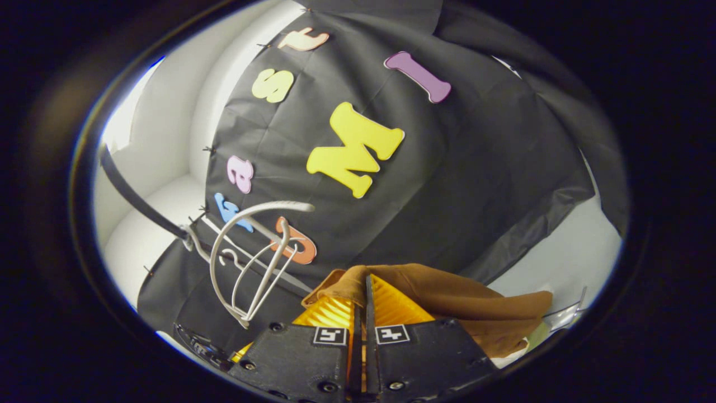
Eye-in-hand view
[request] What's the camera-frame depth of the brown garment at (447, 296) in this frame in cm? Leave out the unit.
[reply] 13.8
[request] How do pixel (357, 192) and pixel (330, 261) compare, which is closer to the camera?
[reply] pixel (357, 192)
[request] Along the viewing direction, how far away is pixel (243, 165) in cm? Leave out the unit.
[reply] 78.4
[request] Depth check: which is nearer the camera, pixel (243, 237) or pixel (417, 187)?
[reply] pixel (417, 187)
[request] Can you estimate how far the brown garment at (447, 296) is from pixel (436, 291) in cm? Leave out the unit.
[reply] 1.5
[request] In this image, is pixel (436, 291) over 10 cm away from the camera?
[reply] yep
